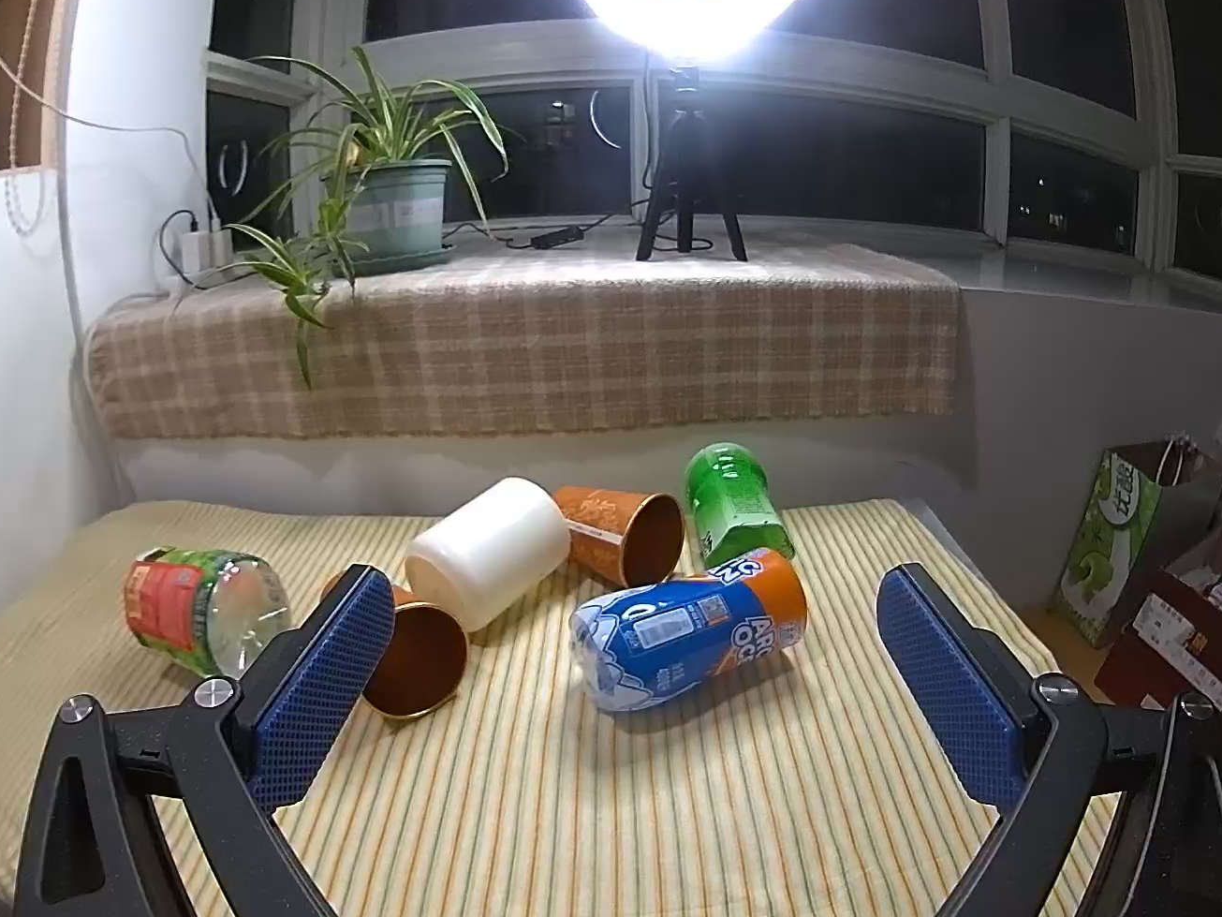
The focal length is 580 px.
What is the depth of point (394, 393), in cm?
47.7
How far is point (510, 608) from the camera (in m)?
0.37
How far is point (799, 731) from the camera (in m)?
0.27
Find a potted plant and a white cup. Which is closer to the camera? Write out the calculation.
Potted plant: at (378, 169), depth ≈ 51.2 cm
White cup: at (504, 540), depth ≈ 34.6 cm
Compare the depths: 34.6 < 51.2
Answer: white cup
